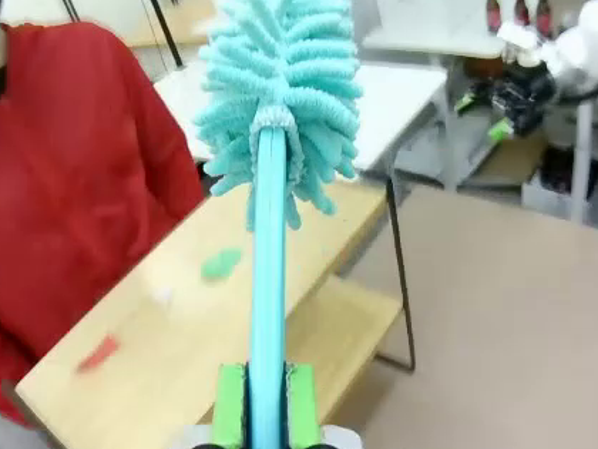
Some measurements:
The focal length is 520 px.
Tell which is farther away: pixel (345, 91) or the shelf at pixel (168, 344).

The shelf at pixel (168, 344)

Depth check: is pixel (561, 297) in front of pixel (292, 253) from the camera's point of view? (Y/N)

N

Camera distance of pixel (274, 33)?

187 mm

